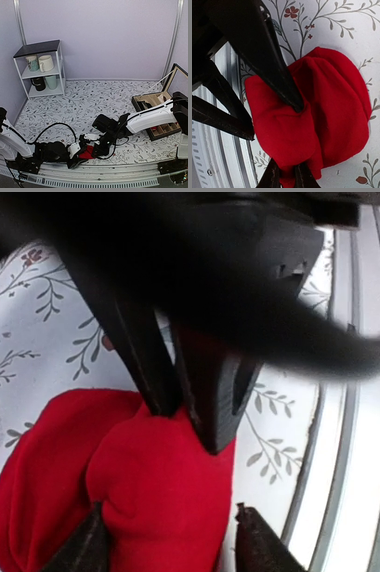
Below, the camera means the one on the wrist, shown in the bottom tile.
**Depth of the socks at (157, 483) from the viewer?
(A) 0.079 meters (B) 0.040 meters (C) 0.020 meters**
(A) 0.079 meters

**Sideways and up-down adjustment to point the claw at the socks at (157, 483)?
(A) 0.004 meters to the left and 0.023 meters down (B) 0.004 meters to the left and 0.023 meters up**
(B) 0.004 meters to the left and 0.023 meters up

